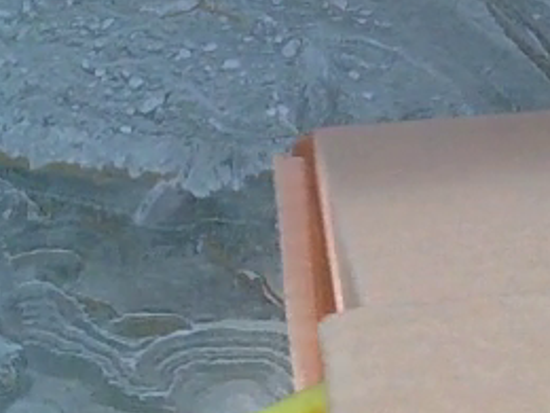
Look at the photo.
> what is distance of the spot at pixel [297, 34] to the camera
No need to be exact.
~0.22 meters.
> what depth is the spot at pixel [282, 272] at
No need to be exact.
~0.19 meters.
> Is the spot at pixel [210, 214] in excess of 0.1 meters from the lens? (Y/N)
Y.
